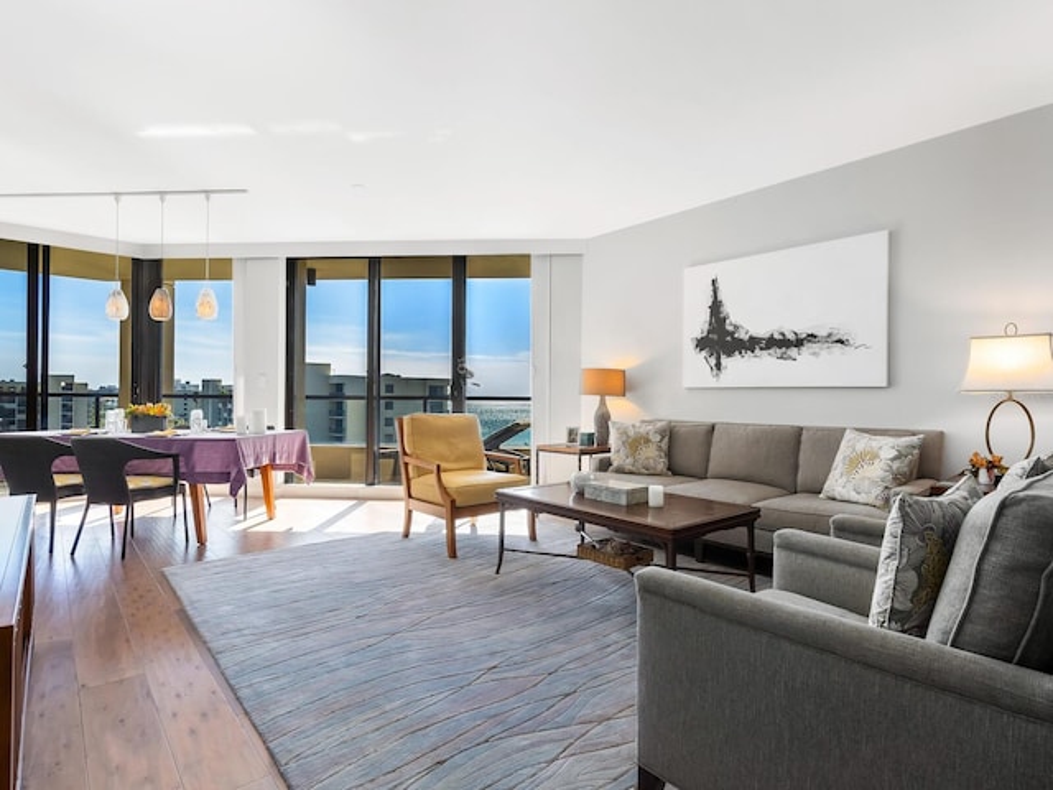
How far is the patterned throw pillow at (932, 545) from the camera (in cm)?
134.0
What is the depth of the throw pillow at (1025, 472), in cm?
164.4
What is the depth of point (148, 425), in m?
4.723
